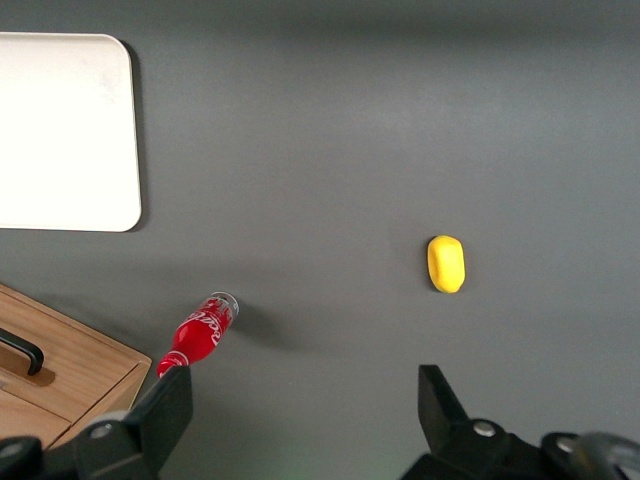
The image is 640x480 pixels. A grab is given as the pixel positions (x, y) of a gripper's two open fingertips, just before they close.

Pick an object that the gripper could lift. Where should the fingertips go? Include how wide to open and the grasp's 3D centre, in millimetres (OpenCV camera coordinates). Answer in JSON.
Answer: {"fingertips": [[420, 264], [466, 260]], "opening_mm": 66, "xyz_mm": [171, 32, 554]}

